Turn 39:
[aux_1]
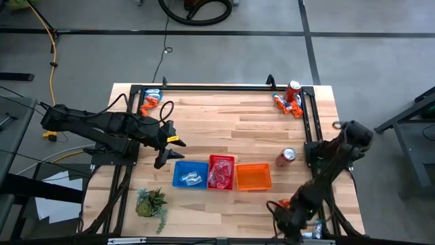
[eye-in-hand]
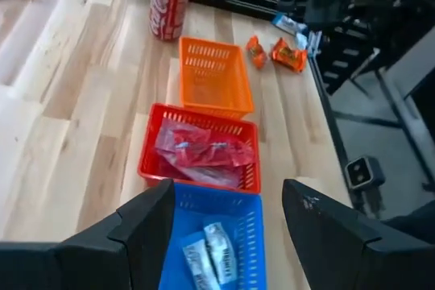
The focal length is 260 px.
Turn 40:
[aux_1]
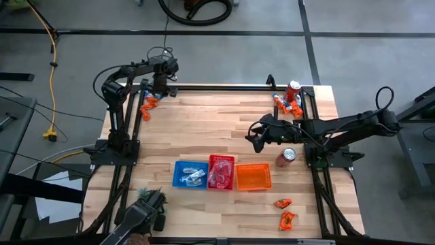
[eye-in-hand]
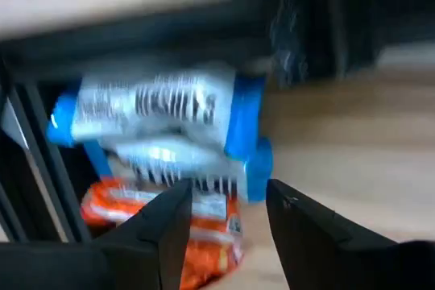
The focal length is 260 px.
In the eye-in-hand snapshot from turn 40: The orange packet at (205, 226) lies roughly twenty-five millimetres from the fingertips.
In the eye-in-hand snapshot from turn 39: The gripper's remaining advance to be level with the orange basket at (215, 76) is four hundred sixteen millimetres.
